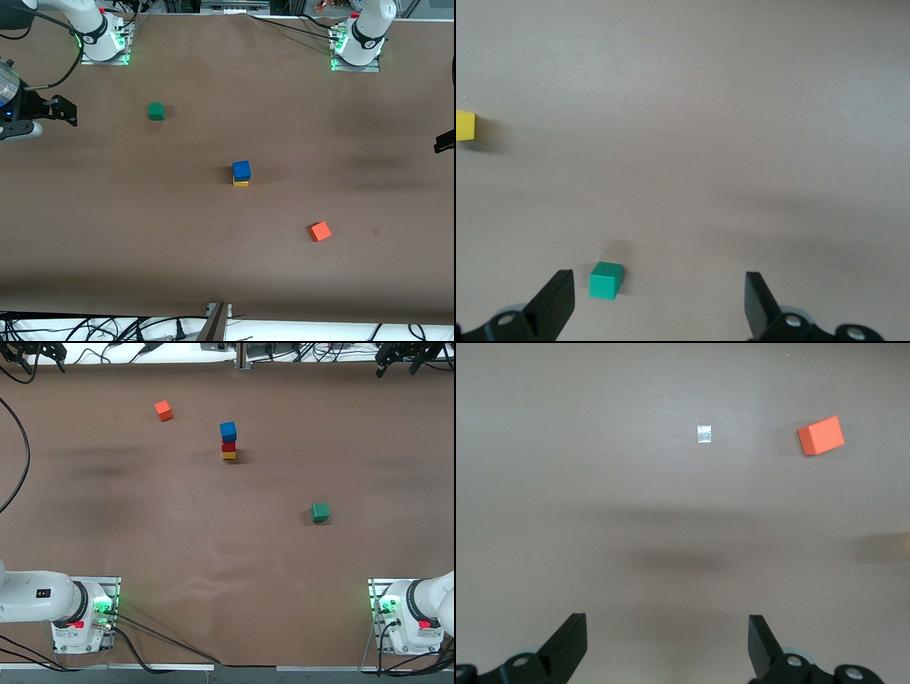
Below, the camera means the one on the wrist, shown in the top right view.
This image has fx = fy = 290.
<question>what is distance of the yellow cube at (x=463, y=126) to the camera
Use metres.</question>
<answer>Around 0.524 metres</answer>
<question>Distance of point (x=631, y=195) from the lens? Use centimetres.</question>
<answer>Around 55.4 centimetres</answer>
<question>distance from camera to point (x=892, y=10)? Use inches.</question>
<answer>Around 18.5 inches</answer>
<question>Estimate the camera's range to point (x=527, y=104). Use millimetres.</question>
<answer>Around 534 millimetres</answer>
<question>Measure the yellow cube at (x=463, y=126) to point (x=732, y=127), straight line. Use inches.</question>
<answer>Around 19.2 inches</answer>
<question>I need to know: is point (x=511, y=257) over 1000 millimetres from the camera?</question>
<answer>No</answer>
